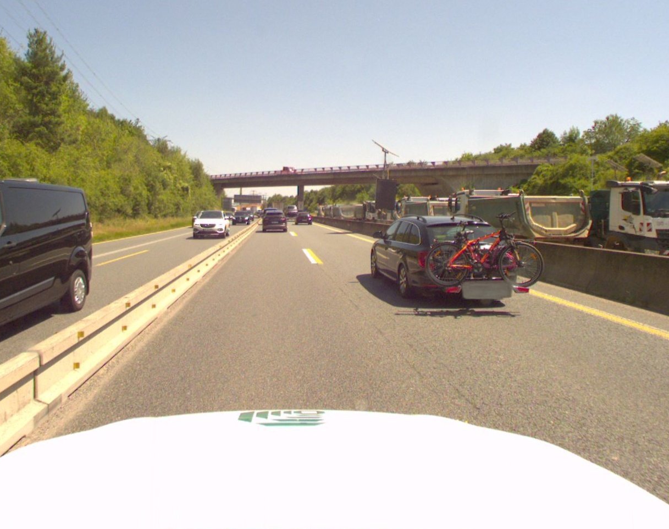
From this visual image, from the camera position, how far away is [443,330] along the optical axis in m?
7.09

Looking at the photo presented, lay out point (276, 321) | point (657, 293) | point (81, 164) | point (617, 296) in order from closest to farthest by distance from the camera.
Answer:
point (276, 321)
point (657, 293)
point (617, 296)
point (81, 164)

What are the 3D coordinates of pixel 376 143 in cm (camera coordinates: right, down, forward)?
(257, -810, 3597)

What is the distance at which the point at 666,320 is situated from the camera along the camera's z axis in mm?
8080

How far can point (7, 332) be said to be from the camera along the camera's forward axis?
582cm

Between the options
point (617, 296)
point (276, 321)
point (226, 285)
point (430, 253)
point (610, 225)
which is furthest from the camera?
point (610, 225)

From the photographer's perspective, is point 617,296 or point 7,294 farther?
point 617,296

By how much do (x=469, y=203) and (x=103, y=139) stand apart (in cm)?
3579

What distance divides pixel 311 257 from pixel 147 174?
41.7 m

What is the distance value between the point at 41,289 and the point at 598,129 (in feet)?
296

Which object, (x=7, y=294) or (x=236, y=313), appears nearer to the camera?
(x=7, y=294)

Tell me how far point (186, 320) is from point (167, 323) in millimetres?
322

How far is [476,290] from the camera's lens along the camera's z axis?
791 centimetres

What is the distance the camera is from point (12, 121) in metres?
27.0

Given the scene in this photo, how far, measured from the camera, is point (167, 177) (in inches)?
2551

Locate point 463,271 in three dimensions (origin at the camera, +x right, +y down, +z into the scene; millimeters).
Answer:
(1770, 76, 7963)

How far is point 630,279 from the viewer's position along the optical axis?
978cm

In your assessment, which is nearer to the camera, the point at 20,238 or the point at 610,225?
the point at 20,238

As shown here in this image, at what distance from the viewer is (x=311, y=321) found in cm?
754

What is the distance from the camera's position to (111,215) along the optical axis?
41.6m

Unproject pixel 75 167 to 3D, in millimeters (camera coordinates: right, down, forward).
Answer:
(-18780, -6766, 35773)

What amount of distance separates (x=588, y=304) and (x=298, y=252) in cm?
1216

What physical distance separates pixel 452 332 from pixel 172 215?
62077 mm
